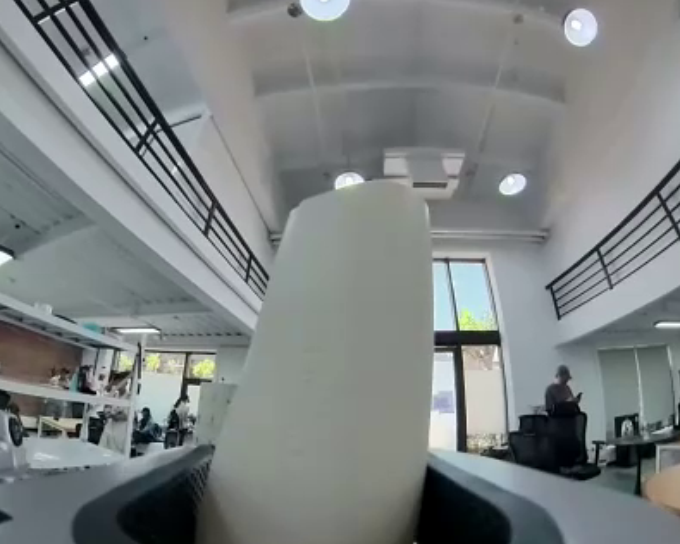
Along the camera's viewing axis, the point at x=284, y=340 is 9.5cm out.
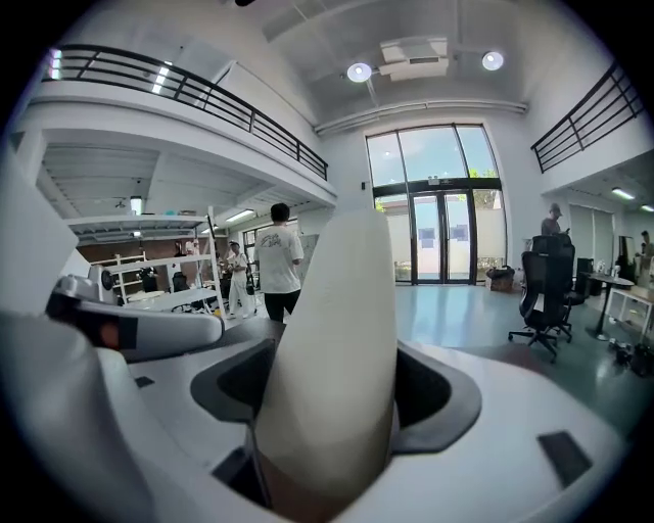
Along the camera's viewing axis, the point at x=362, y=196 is 358.1cm out.
